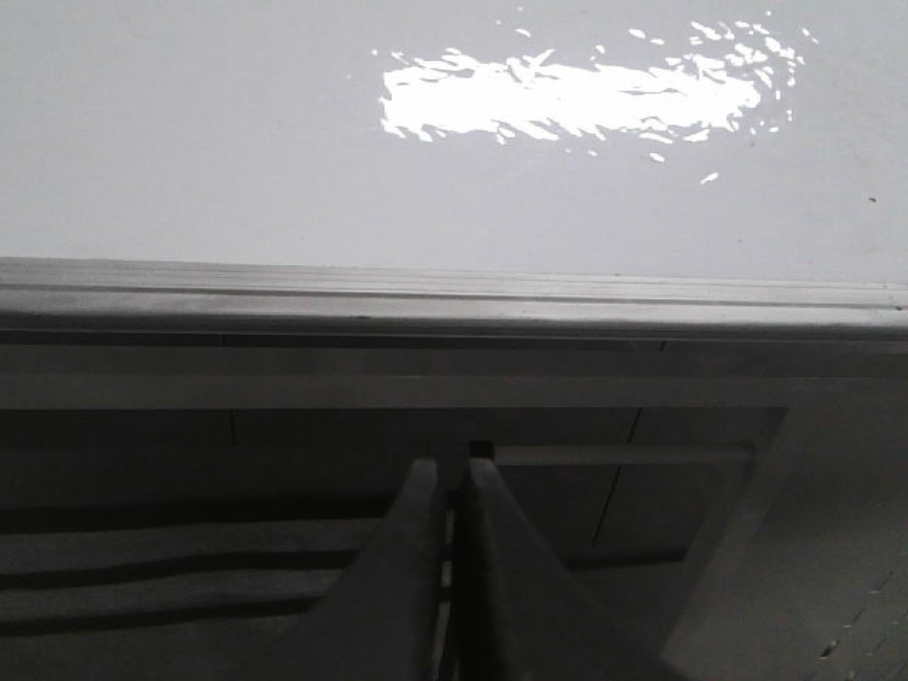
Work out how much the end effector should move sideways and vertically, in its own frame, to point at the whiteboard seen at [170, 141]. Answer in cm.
9.3 cm to the left, then 4.3 cm up
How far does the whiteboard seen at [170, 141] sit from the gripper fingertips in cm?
about 17.8 cm
